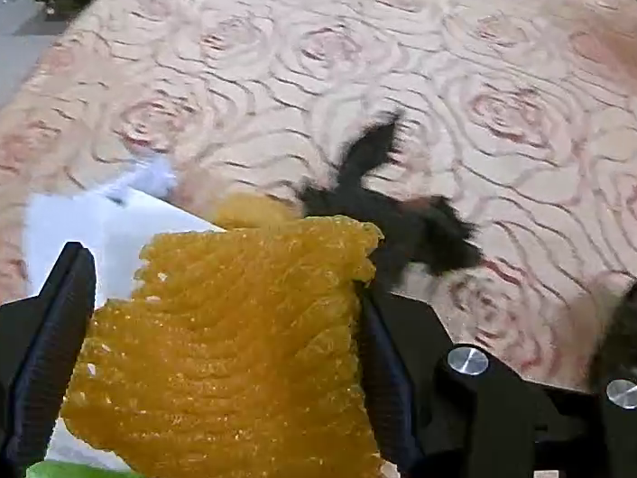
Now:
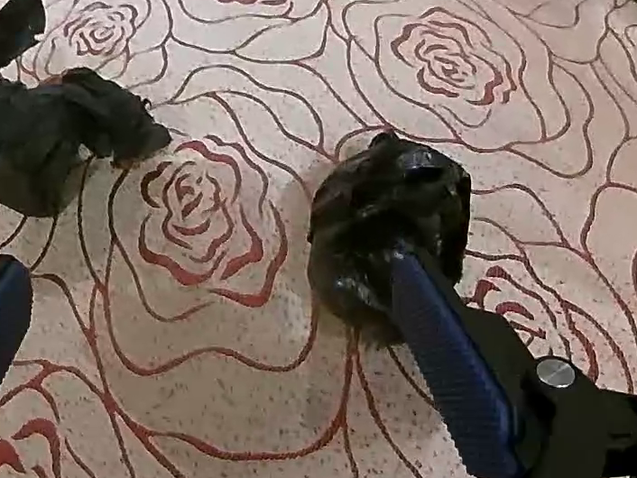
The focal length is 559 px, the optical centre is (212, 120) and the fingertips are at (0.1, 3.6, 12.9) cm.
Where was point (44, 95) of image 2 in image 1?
[419, 215]
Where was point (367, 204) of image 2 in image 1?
out of view
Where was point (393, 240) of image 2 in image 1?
out of view
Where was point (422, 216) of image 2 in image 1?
out of view
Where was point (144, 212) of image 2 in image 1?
[455, 314]
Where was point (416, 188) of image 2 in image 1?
out of view
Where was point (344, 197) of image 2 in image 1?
out of view
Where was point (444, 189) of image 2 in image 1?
out of view
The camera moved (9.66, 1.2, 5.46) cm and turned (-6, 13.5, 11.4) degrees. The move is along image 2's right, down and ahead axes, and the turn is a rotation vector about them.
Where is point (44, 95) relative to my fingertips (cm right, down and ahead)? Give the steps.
Match in image 1: (419, 215)
Lens distortion: too large to triangulate
Depth ≈ 19.1 cm
Right of the camera ≈ -5.9 cm
Down from the camera ≈ -0.9 cm
Offset = (right, down, depth) - fingertips = (-5.9, -0.9, 19.1) - (0.1, 3.6, 12.9) = (-6.0, -4.5, 6.2) cm
Between the fingers? no
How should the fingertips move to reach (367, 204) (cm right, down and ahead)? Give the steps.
Match in image 1: out of view, so can't triangulate
Depth ≈ 14.0 cm
Right of the camera ≈ 4.0 cm
Down from the camera ≈ 2.2 cm
Offset = (right, down, depth) - fingertips = (4.0, 2.2, 14.0) - (0.1, 3.6, 12.9) = (3.9, -1.4, 1.1) cm
Between the fingers? maybe
